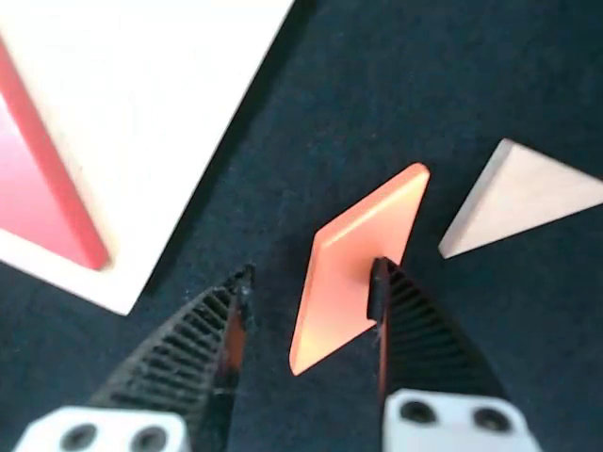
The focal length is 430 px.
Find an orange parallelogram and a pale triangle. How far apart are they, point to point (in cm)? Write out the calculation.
Orange parallelogram: pixel (358, 268), depth ≈ 12.9 cm
Pale triangle: pixel (523, 198), depth ≈ 11.6 cm
Gap across the image ≈ 4.7 cm
Depth gap = 12.9 - 11.6 = 1.3 cm
Straight-line distance = √(gap across the image² + depth gap²) = √(4.7² + 1.3²) = 4.9 cm
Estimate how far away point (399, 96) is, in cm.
11.1
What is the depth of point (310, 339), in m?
0.14
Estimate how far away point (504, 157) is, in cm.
11.3
